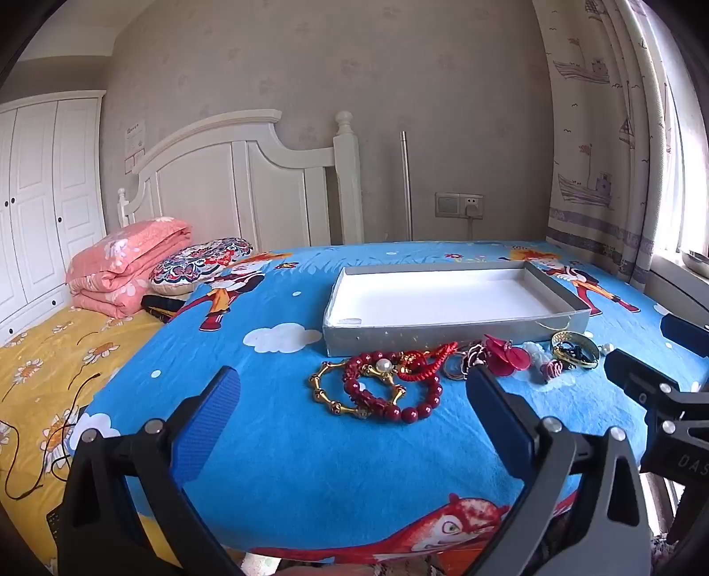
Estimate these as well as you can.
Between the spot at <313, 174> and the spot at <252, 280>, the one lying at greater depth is the spot at <313, 174>.
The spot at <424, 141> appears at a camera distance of eight hundred thirty-four millimetres.
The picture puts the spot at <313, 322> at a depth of three hundred nineteen millimetres.
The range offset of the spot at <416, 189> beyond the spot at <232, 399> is eight hundred thirteen millimetres.
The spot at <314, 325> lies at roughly three hundred twelve millimetres from the camera.
